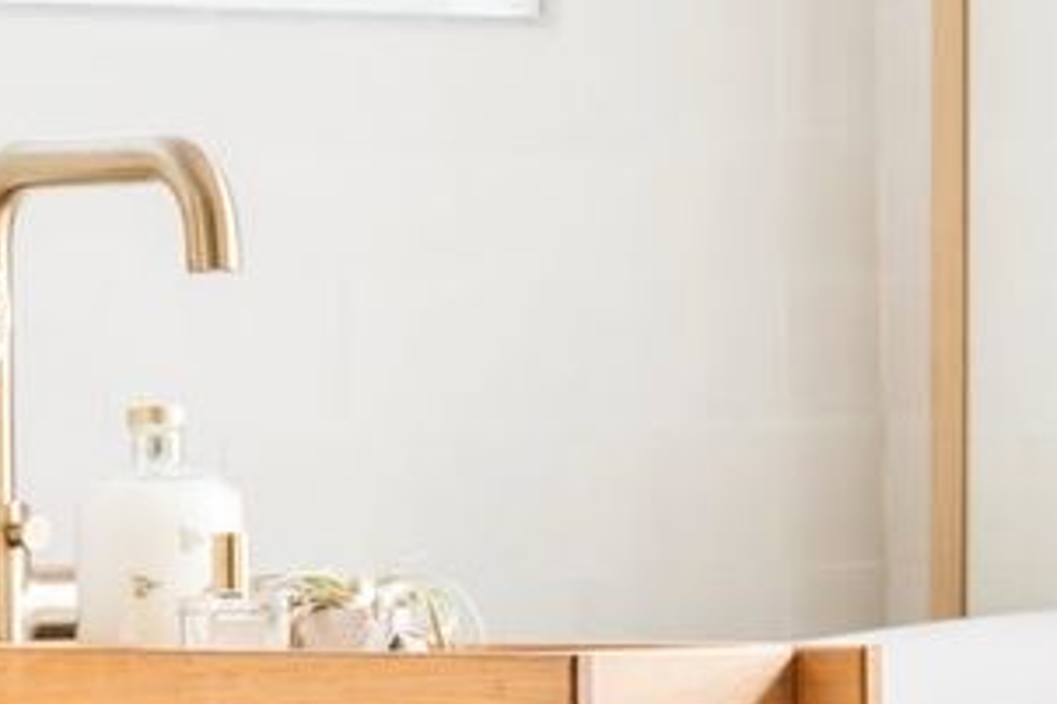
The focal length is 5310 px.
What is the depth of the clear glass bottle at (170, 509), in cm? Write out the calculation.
Edge pixels: (158, 401), (158, 647)
Actual span ≈ 18.2 cm
Apparent span = 647 - 401 = 246 px
Depth = focal length · actual span / apparent span = 5310 · 18.2 / 246 = 392.9 cm
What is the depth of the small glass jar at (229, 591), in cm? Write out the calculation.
Edge pixels: (235, 530), (235, 652)
Actual span ≈ 8.9 cm
Apparent span = 652 - 530 = 122 px
Depth = focal length · actual span / apparent span = 5310 · 8.9 / 122 = 387.4 cm
